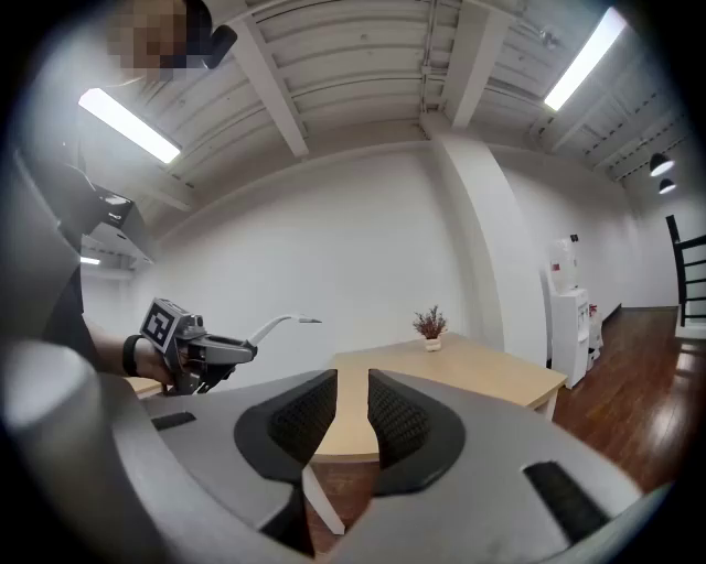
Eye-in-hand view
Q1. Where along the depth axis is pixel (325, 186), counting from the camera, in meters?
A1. The photo places pixel (325, 186) at a depth of 1.54 metres.

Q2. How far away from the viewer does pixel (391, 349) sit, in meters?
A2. From where the picture was taken, pixel (391, 349) is about 1.19 metres away.

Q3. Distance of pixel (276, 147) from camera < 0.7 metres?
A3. no

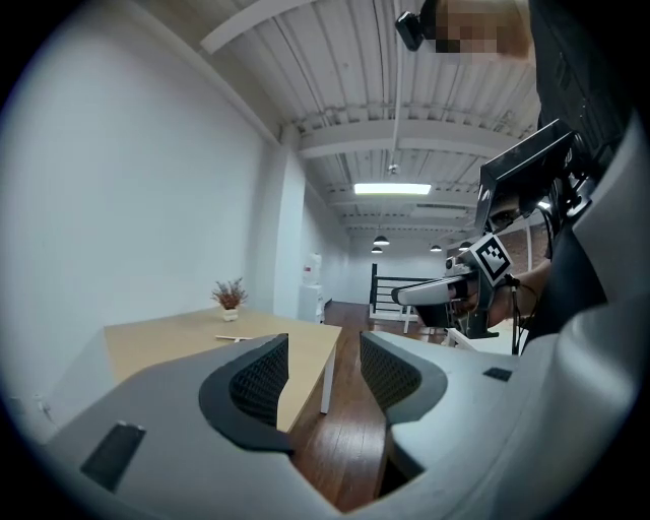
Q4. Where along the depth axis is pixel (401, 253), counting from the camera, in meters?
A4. The photo places pixel (401, 253) at a depth of 5.04 metres.

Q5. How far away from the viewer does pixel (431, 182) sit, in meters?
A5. From where the picture was taken, pixel (431, 182) is about 2.75 metres away.

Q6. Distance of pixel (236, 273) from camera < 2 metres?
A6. yes

